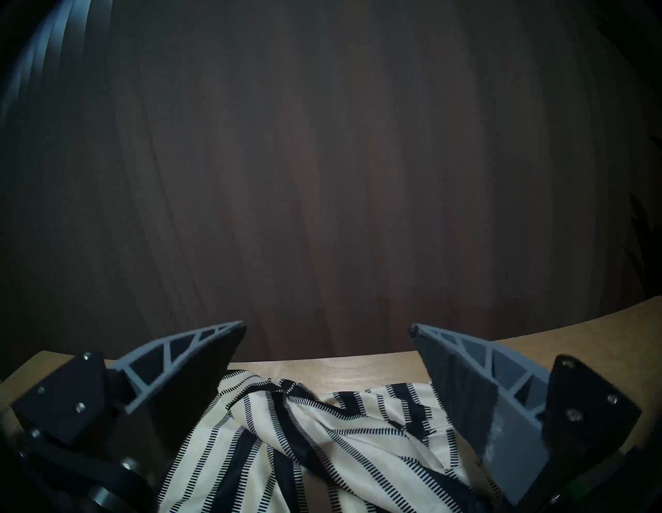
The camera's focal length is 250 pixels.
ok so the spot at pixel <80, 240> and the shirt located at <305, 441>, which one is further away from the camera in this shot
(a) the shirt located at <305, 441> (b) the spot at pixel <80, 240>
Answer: (b) the spot at pixel <80, 240>
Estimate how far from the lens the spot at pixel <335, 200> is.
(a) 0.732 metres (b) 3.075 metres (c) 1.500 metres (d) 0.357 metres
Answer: (a) 0.732 metres
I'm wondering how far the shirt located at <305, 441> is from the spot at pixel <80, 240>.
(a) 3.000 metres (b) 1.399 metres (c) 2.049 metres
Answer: (b) 1.399 metres
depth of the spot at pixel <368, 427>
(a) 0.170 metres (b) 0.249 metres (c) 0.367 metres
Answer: (a) 0.170 metres
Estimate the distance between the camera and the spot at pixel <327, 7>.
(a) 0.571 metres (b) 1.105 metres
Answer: (a) 0.571 metres
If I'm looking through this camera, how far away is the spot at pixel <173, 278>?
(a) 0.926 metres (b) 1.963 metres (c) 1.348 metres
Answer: (a) 0.926 metres
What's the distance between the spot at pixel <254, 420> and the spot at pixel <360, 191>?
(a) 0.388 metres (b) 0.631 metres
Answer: (b) 0.631 metres
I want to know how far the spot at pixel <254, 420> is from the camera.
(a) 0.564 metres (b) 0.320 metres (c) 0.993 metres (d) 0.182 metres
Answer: (d) 0.182 metres
